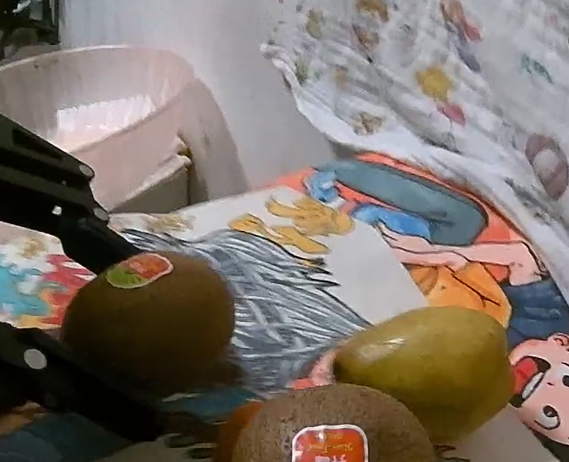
Input: How far away from the viewer does the pale tub near (99, 87) sit?
Output: Maybe 108.9 cm.
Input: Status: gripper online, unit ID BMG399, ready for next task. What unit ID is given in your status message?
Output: BMG399
Input: Tell me the distance from the camera to the point at (508, 260).
Output: It's roughly 31.8 cm from the lens.
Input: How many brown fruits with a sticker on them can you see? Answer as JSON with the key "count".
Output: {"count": 2}
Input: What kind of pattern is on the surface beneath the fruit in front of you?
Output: Colourful cartoon print
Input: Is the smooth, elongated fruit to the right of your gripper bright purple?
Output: No, the smooth, elongated fruit is yellowish green.
